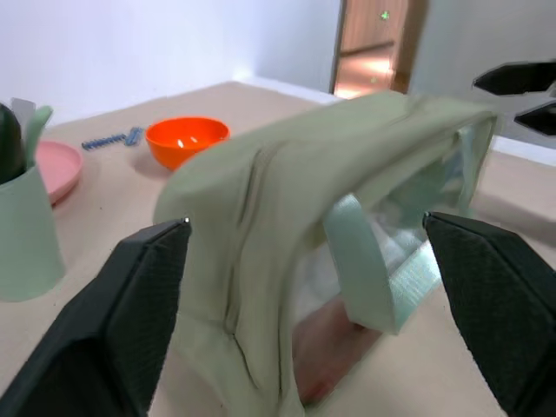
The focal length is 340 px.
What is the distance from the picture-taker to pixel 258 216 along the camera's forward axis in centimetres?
13.3

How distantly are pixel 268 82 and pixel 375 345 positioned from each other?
79.1 cm

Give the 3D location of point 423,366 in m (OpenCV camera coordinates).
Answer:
(0.103, 0.113, 0.240)

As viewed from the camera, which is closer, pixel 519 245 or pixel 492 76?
pixel 519 245

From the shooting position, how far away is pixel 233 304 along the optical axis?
6.39 inches

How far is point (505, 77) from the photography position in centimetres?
32.2

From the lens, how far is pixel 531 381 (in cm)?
6.3

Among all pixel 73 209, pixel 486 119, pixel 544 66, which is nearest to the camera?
pixel 486 119

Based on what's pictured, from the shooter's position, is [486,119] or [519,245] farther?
[486,119]

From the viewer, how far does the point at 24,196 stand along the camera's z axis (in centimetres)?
25.0

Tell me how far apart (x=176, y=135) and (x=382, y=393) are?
41.8 cm

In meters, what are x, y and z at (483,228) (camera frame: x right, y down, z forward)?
(0.050, 0.005, 0.083)

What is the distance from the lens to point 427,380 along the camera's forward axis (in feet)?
0.761

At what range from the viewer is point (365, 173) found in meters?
0.134

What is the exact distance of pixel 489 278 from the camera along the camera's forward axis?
0.242ft

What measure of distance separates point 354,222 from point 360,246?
1.1 centimetres

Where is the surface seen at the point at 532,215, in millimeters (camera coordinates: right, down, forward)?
(313, 9, 415)

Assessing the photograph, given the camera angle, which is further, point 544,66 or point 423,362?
point 544,66

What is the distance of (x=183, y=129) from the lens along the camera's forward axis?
0.503 m

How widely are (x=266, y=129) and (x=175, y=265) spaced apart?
0.112 m

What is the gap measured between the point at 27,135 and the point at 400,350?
1.051 feet

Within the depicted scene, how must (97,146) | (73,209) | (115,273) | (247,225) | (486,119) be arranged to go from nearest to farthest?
(115,273), (247,225), (486,119), (73,209), (97,146)
